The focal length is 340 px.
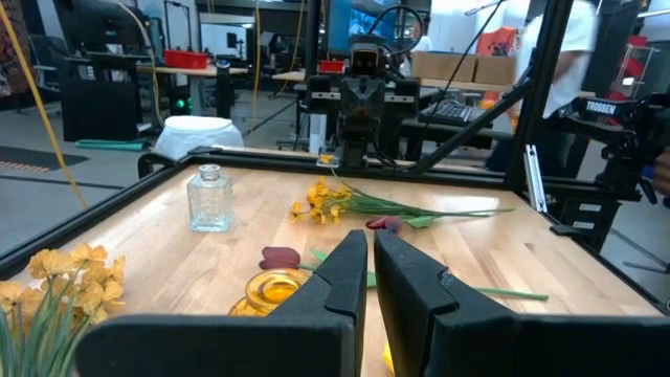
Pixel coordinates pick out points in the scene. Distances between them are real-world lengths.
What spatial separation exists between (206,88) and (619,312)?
184.73 inches

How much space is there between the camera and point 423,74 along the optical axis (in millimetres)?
2451

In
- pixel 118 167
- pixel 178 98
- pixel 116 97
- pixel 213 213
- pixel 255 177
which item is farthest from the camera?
pixel 178 98

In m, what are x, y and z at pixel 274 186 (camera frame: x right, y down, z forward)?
(-0.125, -0.010, 0.675)

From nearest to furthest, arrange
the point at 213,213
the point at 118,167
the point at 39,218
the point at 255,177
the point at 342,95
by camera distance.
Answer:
the point at 213,213, the point at 342,95, the point at 255,177, the point at 39,218, the point at 118,167

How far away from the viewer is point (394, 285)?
3.30 inches

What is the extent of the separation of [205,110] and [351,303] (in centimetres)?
476.6

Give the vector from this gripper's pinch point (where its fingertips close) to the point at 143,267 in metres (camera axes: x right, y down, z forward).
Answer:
(-0.239, 0.070, 0.289)

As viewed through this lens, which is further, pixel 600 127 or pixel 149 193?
pixel 600 127

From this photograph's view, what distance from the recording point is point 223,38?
4.33 metres

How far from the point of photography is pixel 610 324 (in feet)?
0.12

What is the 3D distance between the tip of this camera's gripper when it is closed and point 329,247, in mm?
371

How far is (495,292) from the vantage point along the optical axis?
0.41m

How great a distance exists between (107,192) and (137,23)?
7.435ft

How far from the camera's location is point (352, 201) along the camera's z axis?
1.884ft

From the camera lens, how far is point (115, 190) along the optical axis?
2.52m

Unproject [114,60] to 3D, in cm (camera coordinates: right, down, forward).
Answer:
(-241.7, -142.5, 363.3)

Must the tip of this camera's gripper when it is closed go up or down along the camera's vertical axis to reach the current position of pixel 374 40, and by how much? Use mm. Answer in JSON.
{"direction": "up", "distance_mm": 284}

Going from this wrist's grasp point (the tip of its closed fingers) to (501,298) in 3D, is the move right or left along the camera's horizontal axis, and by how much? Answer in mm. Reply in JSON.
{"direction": "right", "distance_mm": 182}

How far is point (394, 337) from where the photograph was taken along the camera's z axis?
0.285ft

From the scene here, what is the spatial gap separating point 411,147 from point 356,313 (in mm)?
1173

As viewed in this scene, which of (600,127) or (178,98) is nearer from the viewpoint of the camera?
(600,127)

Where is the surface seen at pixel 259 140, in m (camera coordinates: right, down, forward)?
(-0.824, -0.534, 3.553)

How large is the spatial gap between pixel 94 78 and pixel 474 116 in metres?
4.10

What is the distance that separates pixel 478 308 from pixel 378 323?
307 millimetres

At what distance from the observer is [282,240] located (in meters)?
0.48

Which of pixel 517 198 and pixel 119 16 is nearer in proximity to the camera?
pixel 517 198
